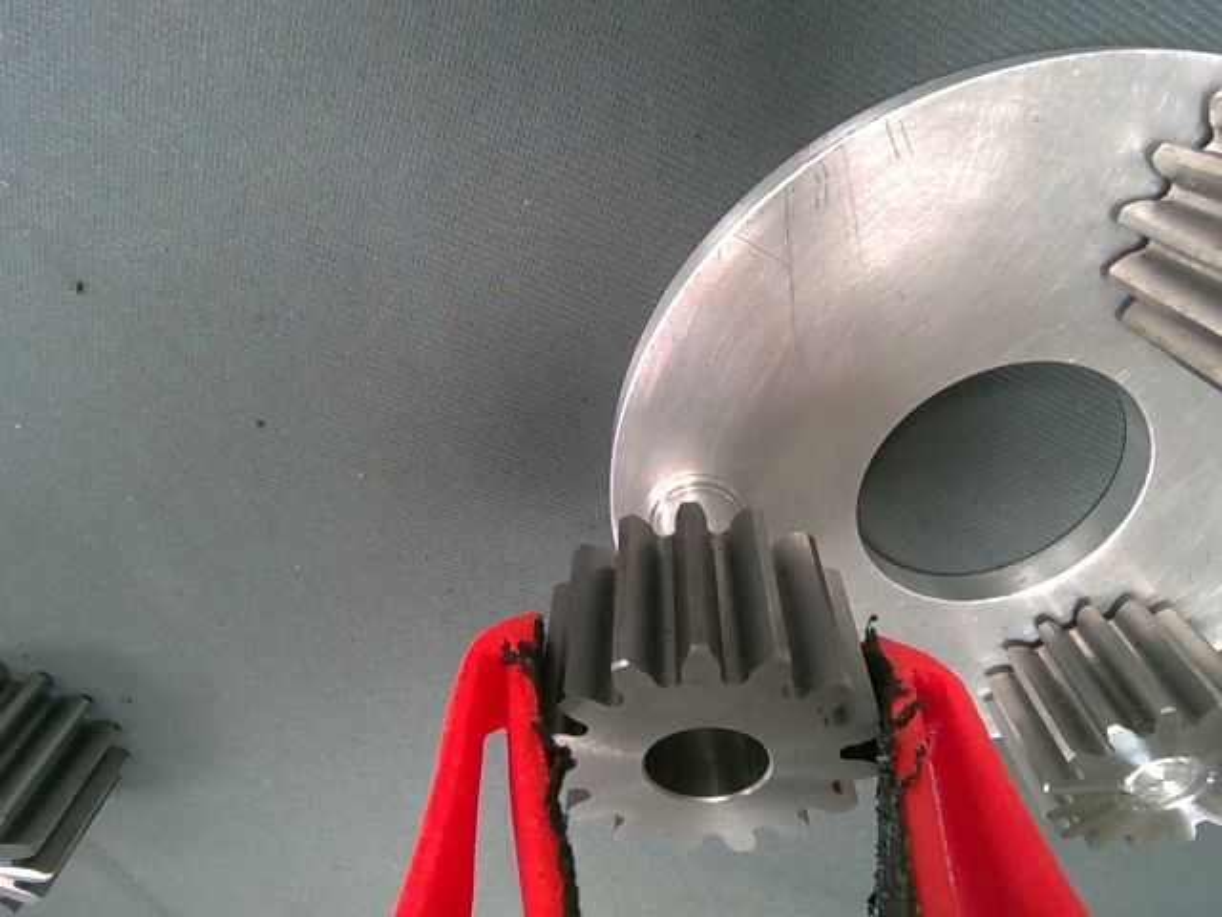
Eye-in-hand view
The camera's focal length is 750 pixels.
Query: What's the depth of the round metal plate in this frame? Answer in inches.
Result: Approximately 4.3 in
